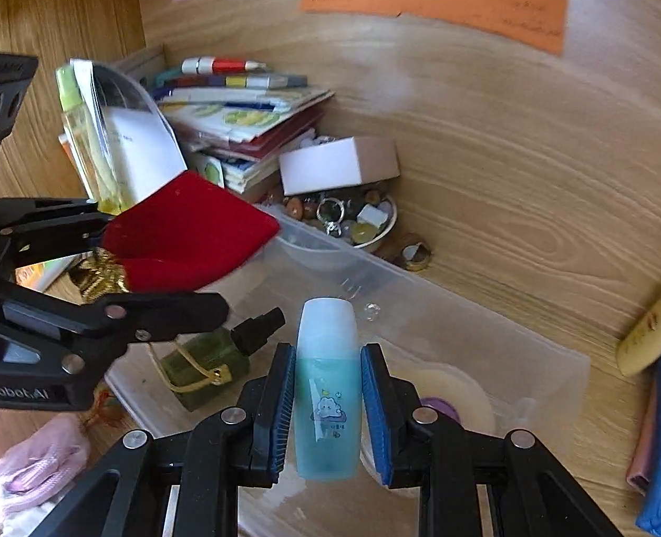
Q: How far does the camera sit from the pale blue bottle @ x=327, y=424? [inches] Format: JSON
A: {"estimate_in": 3.9}
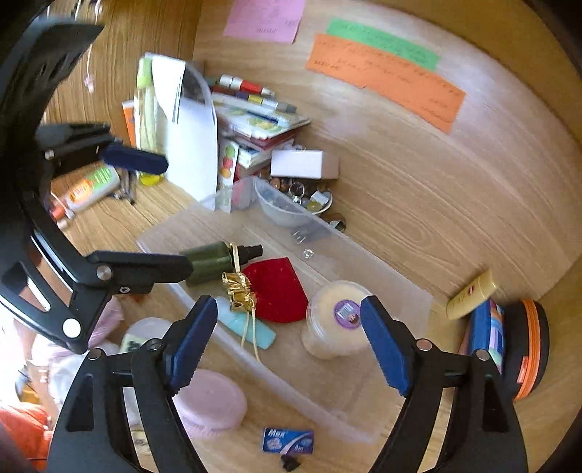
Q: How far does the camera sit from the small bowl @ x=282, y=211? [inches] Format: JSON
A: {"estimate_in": 10.8}
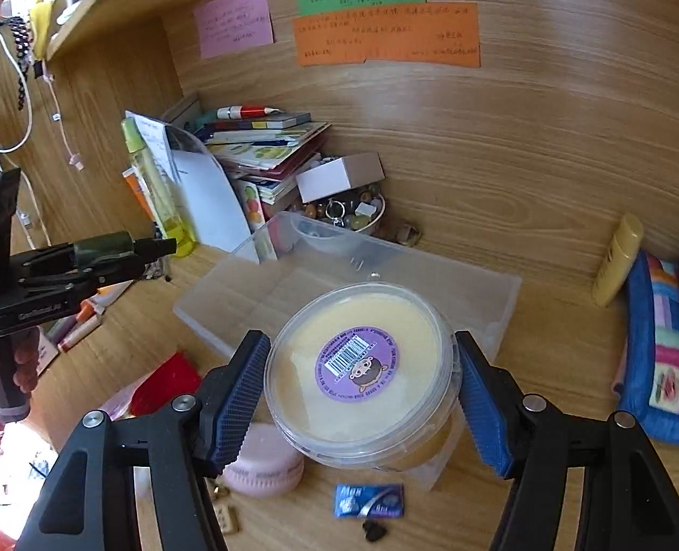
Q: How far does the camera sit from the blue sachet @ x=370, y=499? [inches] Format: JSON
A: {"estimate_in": 7.8}
